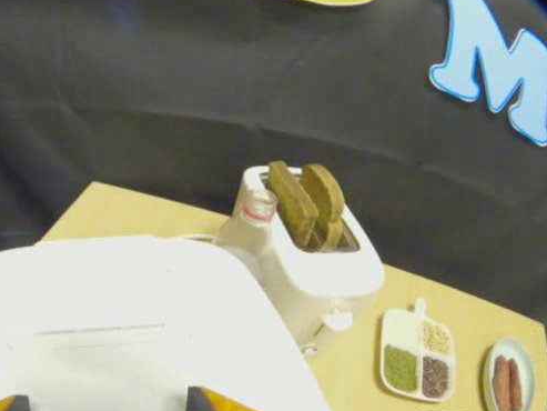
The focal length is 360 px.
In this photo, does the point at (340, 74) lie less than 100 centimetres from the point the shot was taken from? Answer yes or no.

Yes

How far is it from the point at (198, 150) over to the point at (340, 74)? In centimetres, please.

30.3 centimetres or so.

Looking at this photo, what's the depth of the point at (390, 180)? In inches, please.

Its depth is about 26.6 inches.

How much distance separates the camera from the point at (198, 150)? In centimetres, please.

It's 62.7 centimetres away.

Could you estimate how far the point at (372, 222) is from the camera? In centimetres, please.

73.0 centimetres.

